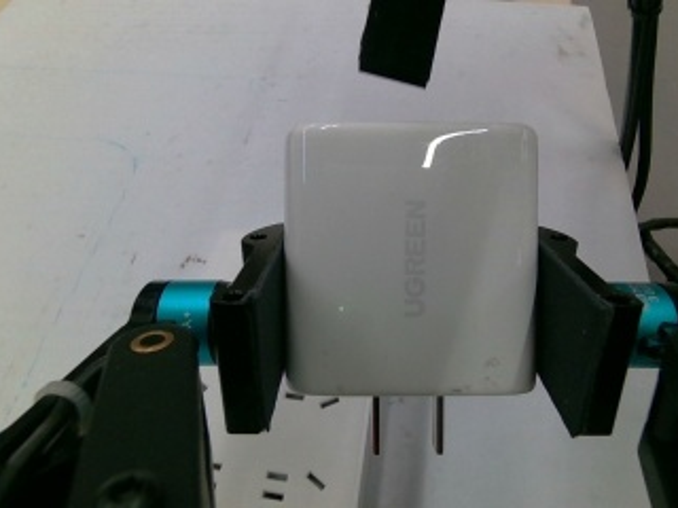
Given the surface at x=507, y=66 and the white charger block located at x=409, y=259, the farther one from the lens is the surface at x=507, y=66.
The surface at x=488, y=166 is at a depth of eight centimetres.
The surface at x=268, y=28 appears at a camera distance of thirty-seven centimetres.
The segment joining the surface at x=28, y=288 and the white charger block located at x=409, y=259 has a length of twenty-five centimetres.
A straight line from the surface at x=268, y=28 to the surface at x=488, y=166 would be thirty-five centimetres long.
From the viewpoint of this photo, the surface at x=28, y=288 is twenty-five centimetres away.
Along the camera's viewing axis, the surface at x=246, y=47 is thirty-six centimetres out.
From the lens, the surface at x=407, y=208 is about eight centimetres away.
